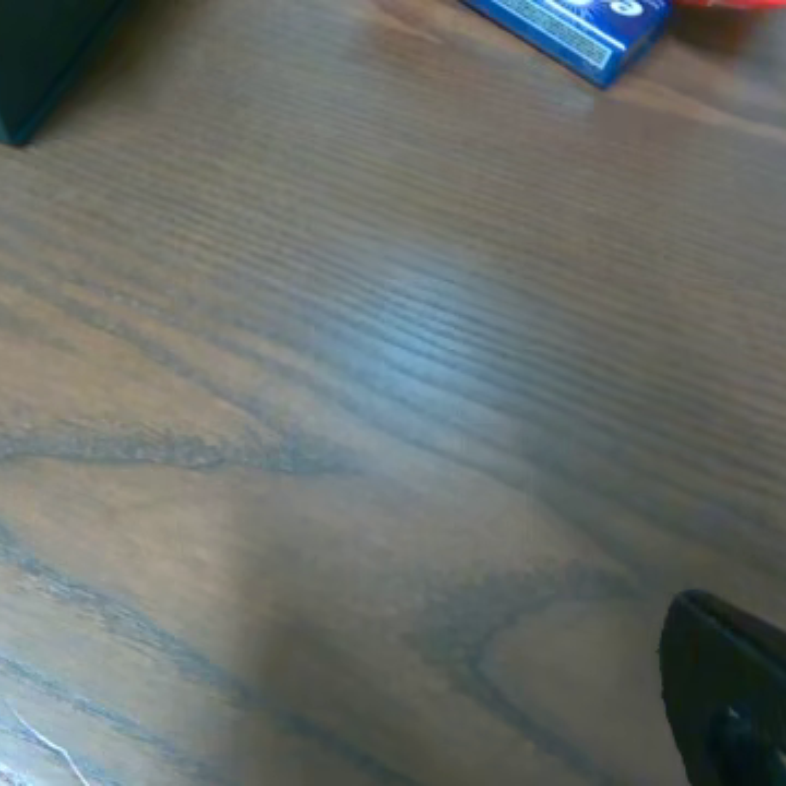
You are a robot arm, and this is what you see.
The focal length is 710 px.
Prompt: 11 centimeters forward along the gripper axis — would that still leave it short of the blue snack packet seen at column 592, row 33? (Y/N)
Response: Y

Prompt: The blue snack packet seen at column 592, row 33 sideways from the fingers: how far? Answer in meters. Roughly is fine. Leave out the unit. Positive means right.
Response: +0.10

